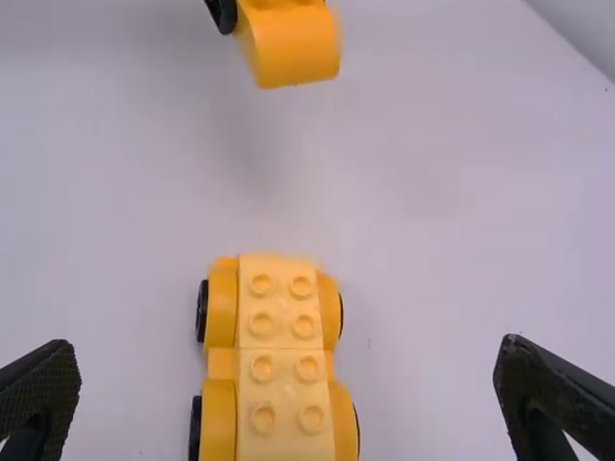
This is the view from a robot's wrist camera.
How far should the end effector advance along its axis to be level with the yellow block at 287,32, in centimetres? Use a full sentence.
Counting only the direction the gripper points, the yellow block at 287,32 is ahead of the jaw tips by 9.1 centimetres.
